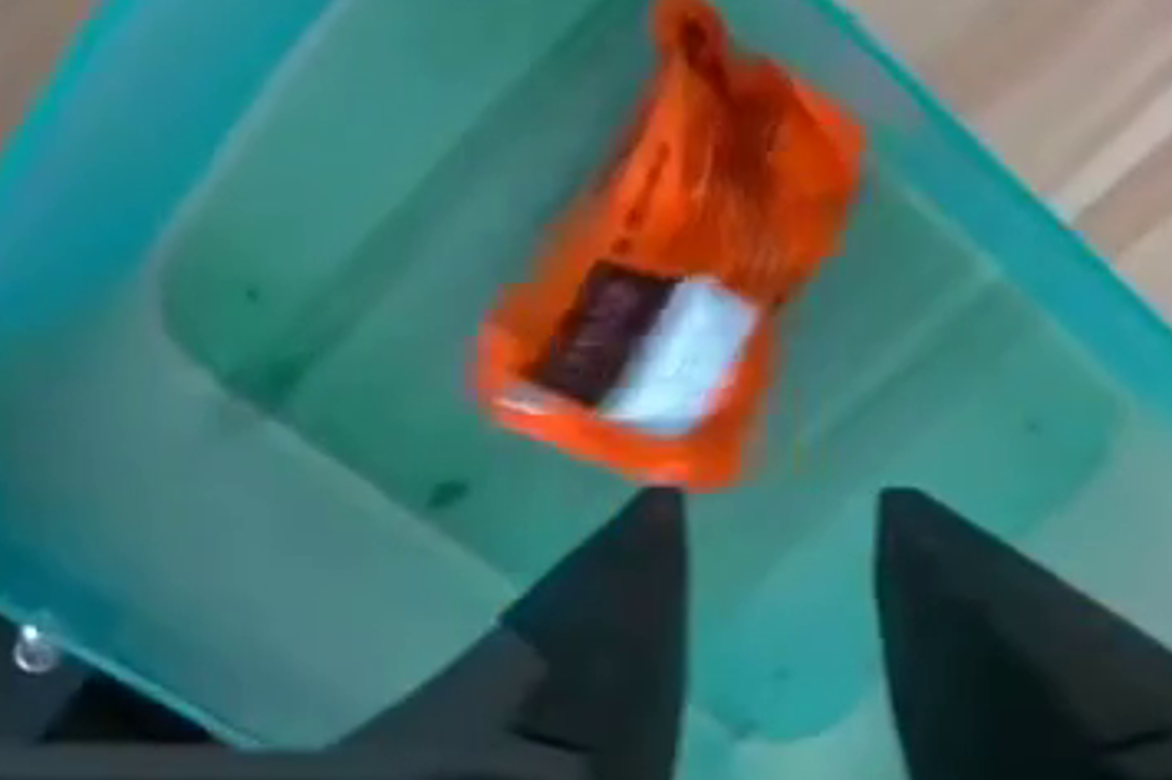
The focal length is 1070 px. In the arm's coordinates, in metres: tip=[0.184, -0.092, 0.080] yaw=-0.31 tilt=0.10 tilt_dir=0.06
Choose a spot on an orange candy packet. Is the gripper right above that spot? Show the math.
Orange candy packet: at (627, 360)
Going straight down, the gripper lands at: (727, 364)
Offset right in the picture ≈ -0.016 m
Offset up in the picture ≈ 0.002 m
Picture right, in the arm's axes = (cos(yaw), sin(yaw)) = (cos(-0.31), sin(-0.31)) = (0.952, -0.305)
Picture up, in the arm's axes = (-sin(yaw), cos(yaw)) = (0.305, 0.952)
Move = offset right * picture right + offset up * picture up = -0.016 * (0.952, -0.305) + 0.002 * (0.305, 0.952) = (-0.015, 0.007) m
Target = tip + move = (0.184, -0.092) + (-0.015, 0.007) = (0.169, -0.085) m
Distance to move = sqrt((-0.015)^2 + 0.007^2) = 0.017 m
Lined up (within 0.02 m)? 0.017 < 0.02, so yes
